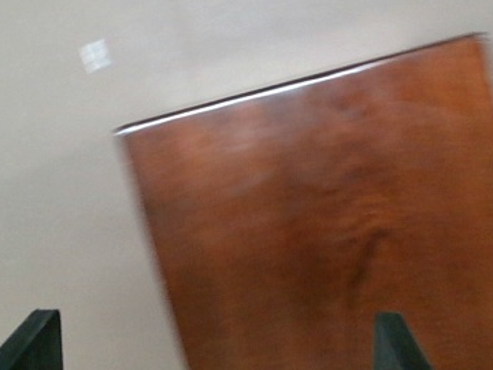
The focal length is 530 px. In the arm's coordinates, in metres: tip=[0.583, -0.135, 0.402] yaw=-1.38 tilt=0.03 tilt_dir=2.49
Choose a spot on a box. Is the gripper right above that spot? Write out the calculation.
Box: at (358, 241)
Going straight down, the gripper lands at: (244, 183)
Offset right in the image ≈ 0.078 m
Offset up in the image ≈ -0.041 m
Image right, in the arm's axes = (cos(yaw), sin(yaw)) = (cos(-1.38), sin(-1.38)) = (0.190, -0.982)
Image up, in the arm's axes = (-sin(yaw), cos(yaw)) = (0.982, 0.190)
Move = offset right · image right + offset up · image up = 0.078 · (0.190, -0.982) + (-0.041) · (0.982, 0.190) = (-0.025, -0.084) m
Goal = tip + move = (0.583, -0.135) + (-0.025, -0.084) = (0.558, -0.219) m
Distance to move = √((-0.025)² + (-0.084)²) = 0.088 m
Lined up (within 0.02 m)? 0.088 ≥ 0.02, so no
